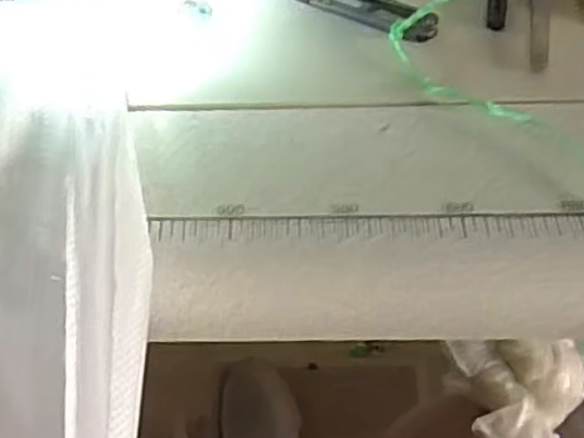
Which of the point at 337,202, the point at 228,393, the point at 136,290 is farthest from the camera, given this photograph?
the point at 228,393

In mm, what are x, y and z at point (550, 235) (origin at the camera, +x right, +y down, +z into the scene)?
(110, 7, 347)

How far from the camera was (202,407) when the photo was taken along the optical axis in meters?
0.96

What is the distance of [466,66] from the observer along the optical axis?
0.41 meters

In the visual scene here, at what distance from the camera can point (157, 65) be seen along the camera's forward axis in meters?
0.40

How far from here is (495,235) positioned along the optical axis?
347 millimetres

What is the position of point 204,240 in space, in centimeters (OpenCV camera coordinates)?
(-3.7, 0.9, 34.2)

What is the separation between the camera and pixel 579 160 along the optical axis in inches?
14.75

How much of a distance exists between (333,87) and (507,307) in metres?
0.13

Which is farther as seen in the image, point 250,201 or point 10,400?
point 250,201

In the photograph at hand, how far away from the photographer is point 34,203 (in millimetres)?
329

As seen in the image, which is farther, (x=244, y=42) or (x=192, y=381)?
(x=192, y=381)

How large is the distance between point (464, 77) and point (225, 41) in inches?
4.82

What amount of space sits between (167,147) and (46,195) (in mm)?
63

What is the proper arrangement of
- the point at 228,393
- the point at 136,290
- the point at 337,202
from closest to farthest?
the point at 136,290, the point at 337,202, the point at 228,393

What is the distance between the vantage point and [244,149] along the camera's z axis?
1.225ft

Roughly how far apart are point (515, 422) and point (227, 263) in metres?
0.25

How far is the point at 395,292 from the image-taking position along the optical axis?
1.118ft

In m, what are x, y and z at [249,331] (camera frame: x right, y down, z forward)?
(-0.019, 0.049, 0.347)

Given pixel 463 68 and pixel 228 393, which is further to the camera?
pixel 228 393

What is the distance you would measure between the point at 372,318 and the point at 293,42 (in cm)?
15.3

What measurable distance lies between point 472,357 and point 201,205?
0.797 feet

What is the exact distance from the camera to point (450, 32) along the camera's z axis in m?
0.42
